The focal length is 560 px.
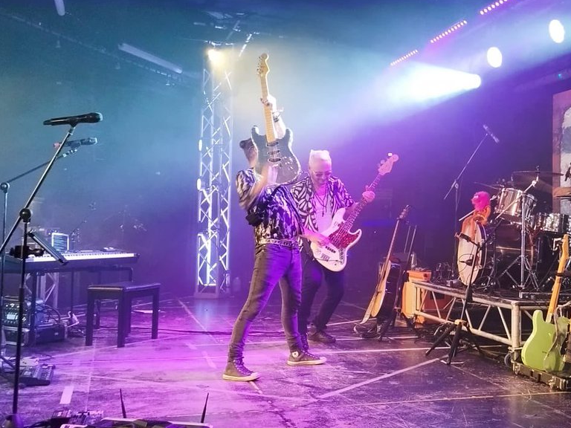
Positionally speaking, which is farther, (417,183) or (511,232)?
(417,183)

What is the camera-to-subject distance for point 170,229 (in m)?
12.5

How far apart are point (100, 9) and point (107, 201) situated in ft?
14.1

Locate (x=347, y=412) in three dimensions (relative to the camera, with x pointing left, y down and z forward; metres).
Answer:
(-0.45, 1.43, 4.06)

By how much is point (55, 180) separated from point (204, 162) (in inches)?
128

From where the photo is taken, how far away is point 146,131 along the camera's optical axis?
12.8 m

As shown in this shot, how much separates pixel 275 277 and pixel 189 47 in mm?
8119

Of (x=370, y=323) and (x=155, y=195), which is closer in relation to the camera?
(x=370, y=323)

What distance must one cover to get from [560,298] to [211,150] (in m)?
7.09

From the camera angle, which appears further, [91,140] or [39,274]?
[39,274]

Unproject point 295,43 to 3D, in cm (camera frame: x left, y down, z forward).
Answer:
(-20, -347, 1116)

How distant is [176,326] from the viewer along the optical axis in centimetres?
761

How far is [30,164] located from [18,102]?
52.4 inches

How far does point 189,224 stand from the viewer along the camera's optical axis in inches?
495

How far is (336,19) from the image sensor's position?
970cm

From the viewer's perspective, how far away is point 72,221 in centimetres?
1168

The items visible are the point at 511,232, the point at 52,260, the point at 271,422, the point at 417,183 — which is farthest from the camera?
the point at 417,183

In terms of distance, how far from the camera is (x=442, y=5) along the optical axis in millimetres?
8708

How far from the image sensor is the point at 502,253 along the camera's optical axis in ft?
23.5

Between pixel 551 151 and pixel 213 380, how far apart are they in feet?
25.0

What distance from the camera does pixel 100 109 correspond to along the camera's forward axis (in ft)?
41.0

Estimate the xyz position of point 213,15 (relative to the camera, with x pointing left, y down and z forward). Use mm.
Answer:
(1276, -3539, 9752)

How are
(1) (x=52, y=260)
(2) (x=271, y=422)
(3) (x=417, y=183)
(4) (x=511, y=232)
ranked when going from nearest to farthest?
(2) (x=271, y=422), (1) (x=52, y=260), (4) (x=511, y=232), (3) (x=417, y=183)
